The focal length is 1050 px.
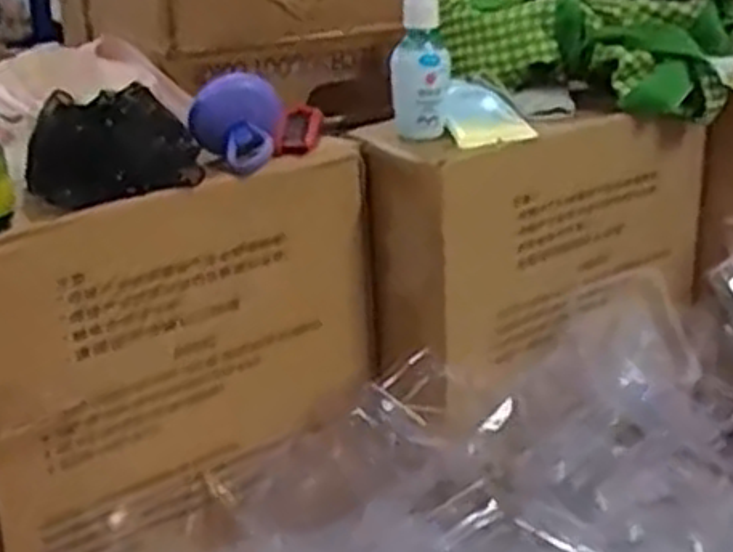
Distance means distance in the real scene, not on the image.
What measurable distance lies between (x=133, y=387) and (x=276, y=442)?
0.123 metres

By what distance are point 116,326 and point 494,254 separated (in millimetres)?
258

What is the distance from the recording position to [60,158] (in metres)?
0.598

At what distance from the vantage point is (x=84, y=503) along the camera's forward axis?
0.644 m

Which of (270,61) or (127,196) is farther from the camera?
(270,61)

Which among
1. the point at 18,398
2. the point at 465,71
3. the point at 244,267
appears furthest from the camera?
the point at 465,71

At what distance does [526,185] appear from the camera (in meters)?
0.715

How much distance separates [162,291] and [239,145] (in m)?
0.107

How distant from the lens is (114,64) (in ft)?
2.787

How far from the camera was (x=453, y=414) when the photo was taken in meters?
0.725

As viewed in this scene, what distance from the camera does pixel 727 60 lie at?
75.3 cm

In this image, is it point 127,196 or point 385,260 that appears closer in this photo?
point 127,196

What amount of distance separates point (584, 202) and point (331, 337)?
0.682 ft

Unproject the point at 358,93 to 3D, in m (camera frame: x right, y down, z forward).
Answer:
(-0.007, -0.164, 0.938)

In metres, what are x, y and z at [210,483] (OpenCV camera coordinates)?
(-0.104, 0.139, 0.705)

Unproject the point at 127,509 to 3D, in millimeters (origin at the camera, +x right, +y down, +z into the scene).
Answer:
(-150, 146, 661)

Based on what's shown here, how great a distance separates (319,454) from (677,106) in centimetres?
35.9

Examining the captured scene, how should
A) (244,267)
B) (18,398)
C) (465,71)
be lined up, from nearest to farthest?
(18,398)
(244,267)
(465,71)

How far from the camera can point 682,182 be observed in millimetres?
822

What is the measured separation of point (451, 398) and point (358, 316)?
8.6 cm

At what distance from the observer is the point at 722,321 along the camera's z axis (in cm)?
79.8

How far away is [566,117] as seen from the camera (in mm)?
756
